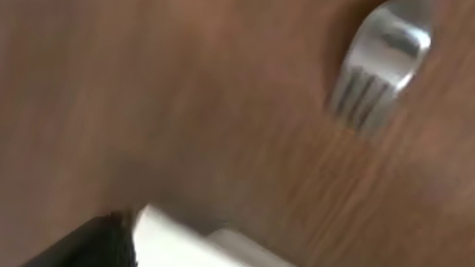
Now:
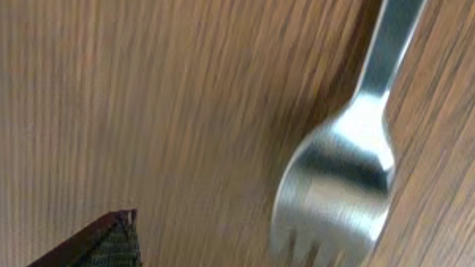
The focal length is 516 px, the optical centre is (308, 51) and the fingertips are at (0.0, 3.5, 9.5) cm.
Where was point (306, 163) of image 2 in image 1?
[369, 32]
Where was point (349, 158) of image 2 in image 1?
[398, 36]
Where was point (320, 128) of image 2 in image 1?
[384, 7]
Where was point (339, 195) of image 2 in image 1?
[386, 59]
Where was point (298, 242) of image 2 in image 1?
[351, 91]
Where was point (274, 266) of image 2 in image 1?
[330, 113]
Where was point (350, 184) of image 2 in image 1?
[395, 52]
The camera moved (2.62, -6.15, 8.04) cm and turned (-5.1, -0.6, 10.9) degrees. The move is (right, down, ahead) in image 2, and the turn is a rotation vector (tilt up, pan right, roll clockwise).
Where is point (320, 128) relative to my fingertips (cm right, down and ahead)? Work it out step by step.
In image 1: (384, 7)
Lens distortion: small
With the camera's turn undone = (384, 7) rotated by (5.1, 0.6, -10.9) degrees = (376, -54)
Disparity in y = -54 - 128 = -182 px
Pixels from centre = -54 - 51 = -105 px
Depth = (focal length * move down - pixels from centre * move ahead) / disparity = (516 * (-6.15) - (-105) * 8.04) / (-182) = (-3173.4 - (-844.2)) / (-182) = -2329.2 / (-182) = 12.8 cm
Right of the camera = (x - centre x) * depth / focal length = (320 - 308) * 12.8 / 516 = 0.3 cm
Down from the camera = (y - centre y) * depth / focal length = (128 - 51) * 12.8 / 516 = 1.9 cm
Offset = (right, down, depth) - fingertips = (0.3, 1.9, 12.8) - (0.0, 3.5, 9.5) = (0.3, -1.6, 3.3) cm
Would closing now pinch that exact spot? no
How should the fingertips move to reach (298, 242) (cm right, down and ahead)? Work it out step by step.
In image 1: (351, 91)
Lens distortion: small
With the camera's turn undone = (351, 91) rotated by (5.1, 0.6, -10.9) degrees = (359, 36)
Disparity in y = 36 - 242 = -206 px
Pixels from centre = 36 - 51 = -15 px
Depth = (focal length * move down - pixels from centre * move ahead) / disparity = (516 * (-6.15) - (-15) * 8.04) / (-206) = (-3173.4 - (-120.6)) / (-206) = -3052.8 / (-206) = 14.8 cm
Right of the camera = (x - centre x) * depth / focal length = (298 - 308) * 14.8 / 516 = -0.3 cm
Down from the camera = (y - centre y) * depth / focal length = (242 - 51) * 14.8 / 516 = 5.5 cm
Offset = (right, down, depth) - fingertips = (-0.3, 5.5, 14.8) - (0.0, 3.5, 9.5) = (-0.3, 2.0, 5.3) cm
Would closing now pinch that exact spot? no
